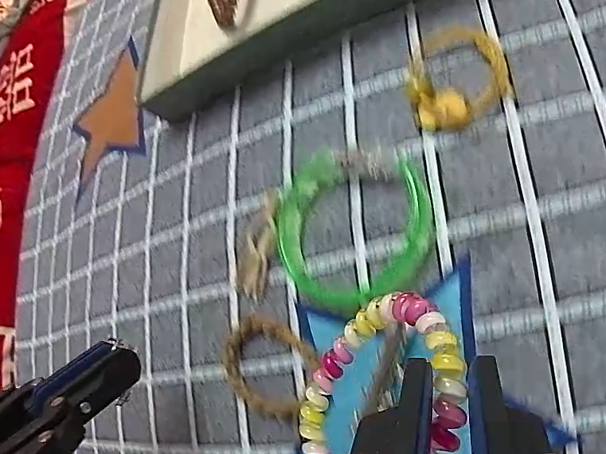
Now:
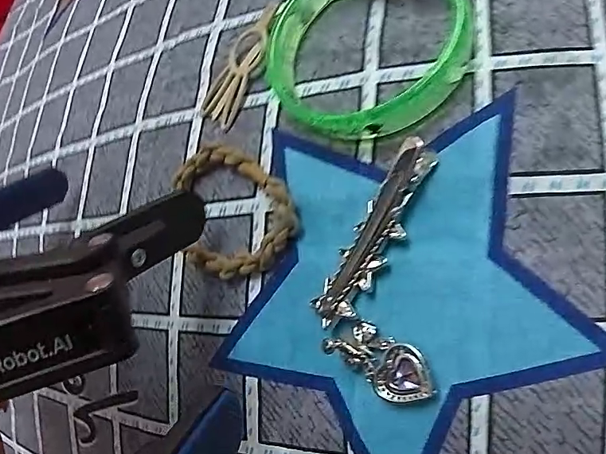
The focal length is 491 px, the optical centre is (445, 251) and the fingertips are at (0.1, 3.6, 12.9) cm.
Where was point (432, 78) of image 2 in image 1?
[405, 253]
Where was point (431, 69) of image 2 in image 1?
[403, 245]
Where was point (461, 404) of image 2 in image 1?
out of view
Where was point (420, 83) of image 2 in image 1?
[397, 258]
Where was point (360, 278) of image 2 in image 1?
[379, 409]
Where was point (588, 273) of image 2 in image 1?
[540, 387]
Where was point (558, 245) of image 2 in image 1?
[516, 370]
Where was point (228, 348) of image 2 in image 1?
out of view
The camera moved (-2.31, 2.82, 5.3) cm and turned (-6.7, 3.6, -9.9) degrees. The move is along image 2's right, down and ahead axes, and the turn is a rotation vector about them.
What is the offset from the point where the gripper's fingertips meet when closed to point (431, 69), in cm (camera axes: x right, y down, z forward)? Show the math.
Same point in image 1: (403, 245)
Lens distortion: too large to triangulate
Depth ≈ 14.2 cm
Right of the camera ≈ -0.4 cm
Down from the camera ≈ -5.5 cm
From the fingertips = (right, down, depth) - fingertips = (-0.4, -5.5, 14.2) - (0.1, 3.6, 12.9) = (-0.5, -9.1, 1.3) cm
Between the fingers? no
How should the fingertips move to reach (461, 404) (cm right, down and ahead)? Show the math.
Same point in image 1: out of view, so can't triangulate
Depth ≈ 13.8 cm
Right of the camera ≈ 0.5 cm
Down from the camera ≈ 4.5 cm
From the fingertips = (right, down, depth) - fingertips = (0.5, 4.5, 13.8) - (0.1, 3.6, 12.9) = (0.4, 0.9, 0.9) cm
Between the fingers? maybe
